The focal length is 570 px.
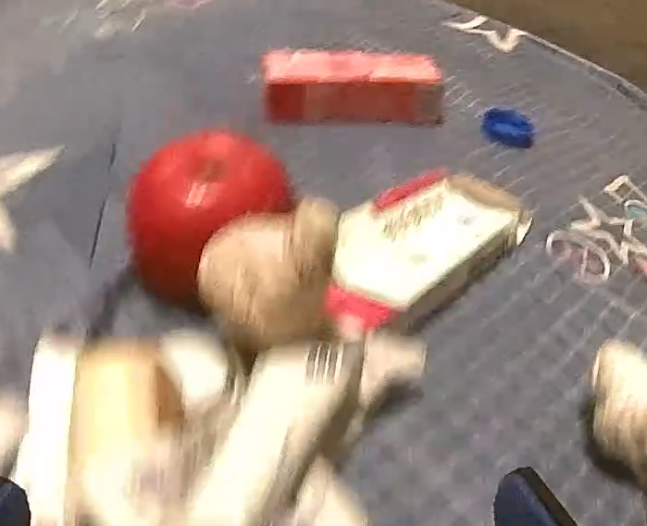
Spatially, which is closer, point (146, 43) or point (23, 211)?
point (23, 211)

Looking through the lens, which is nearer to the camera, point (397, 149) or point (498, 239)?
point (498, 239)

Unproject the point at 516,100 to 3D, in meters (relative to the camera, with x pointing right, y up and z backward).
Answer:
(0.157, 0.134, -0.432)

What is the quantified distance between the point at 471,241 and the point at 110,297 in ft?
0.54

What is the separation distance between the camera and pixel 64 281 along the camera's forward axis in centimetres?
24.0

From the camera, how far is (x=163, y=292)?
9.33 inches

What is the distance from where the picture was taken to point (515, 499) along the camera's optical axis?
0.317ft

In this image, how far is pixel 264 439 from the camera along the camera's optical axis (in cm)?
13.6

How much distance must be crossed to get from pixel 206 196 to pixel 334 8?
0.44 meters

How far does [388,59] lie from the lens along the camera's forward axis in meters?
0.39

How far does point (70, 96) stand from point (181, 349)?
28.8 centimetres

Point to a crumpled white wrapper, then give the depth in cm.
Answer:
(240, 482), 12.7 cm

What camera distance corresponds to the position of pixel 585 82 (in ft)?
1.59

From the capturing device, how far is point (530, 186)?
0.33 meters

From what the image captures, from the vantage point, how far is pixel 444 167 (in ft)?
1.11

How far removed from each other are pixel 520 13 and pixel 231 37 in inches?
15.33

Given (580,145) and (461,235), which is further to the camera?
(580,145)

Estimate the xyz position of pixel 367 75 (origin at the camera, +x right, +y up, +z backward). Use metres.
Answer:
(0.032, 0.127, -0.370)
